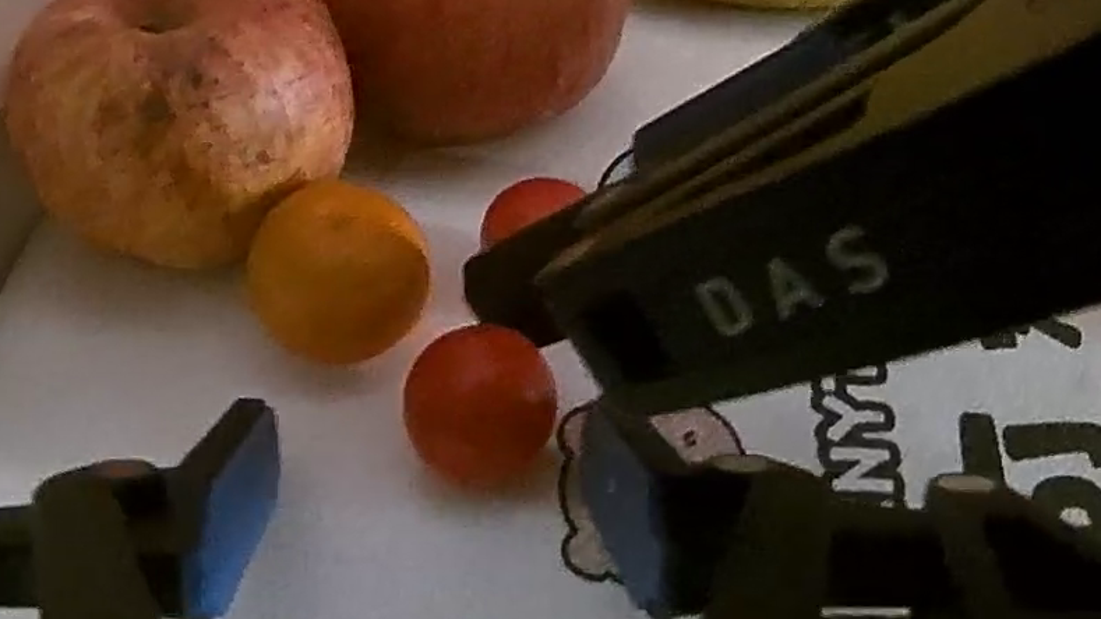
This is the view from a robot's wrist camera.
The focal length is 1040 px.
From the viewpoint of this photo, the apple at <179, 89> is 0.173 meters away.
The span of the small orange fruit at <341, 260> from edge to edge is 0.032 meters.
The breadth of the small red tomato at <480, 385> is about 0.024 meters.
The small red tomato at <480, 385> lies at roughly 0.157 meters from the camera.
